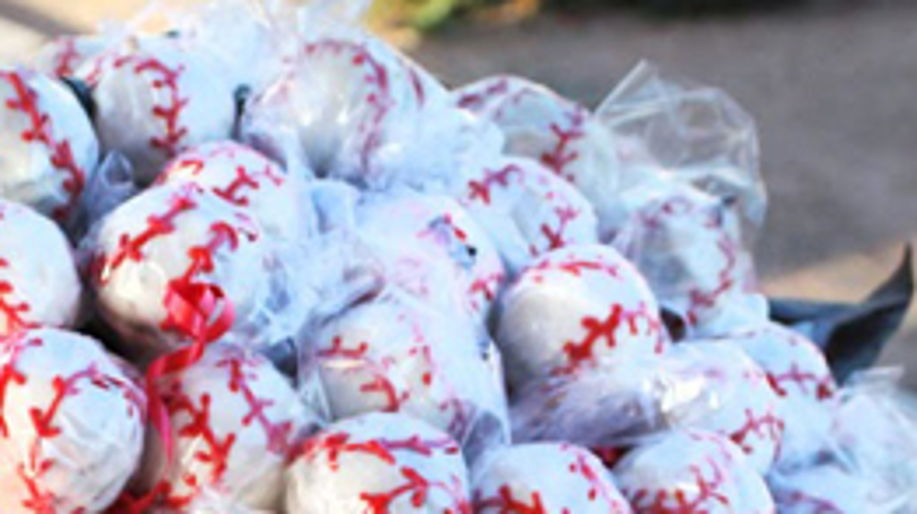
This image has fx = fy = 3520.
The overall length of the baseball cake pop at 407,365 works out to 1.6 in.
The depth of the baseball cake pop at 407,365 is 28.6 in.
